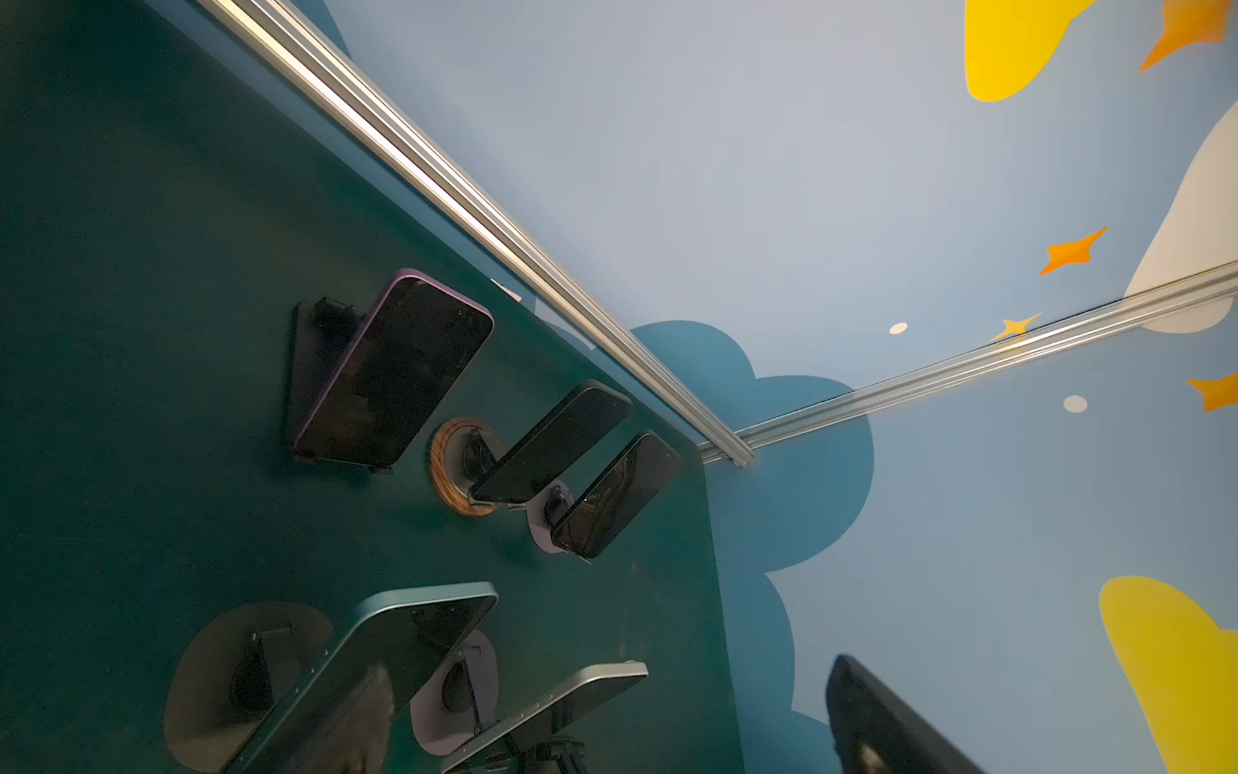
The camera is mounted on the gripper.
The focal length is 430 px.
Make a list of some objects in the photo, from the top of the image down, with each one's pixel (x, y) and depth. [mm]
1. black phone stand: [324, 327]; 338 mm
2. smartphone: [420, 335]; 270 mm
3. smartphone: [592, 409]; 340 mm
4. smartphone: [647, 464]; 434 mm
5. round wooden phone stand: [454, 467]; 396 mm
6. smartphone: [408, 633]; 190 mm
7. smartphone: [591, 687]; 264 mm

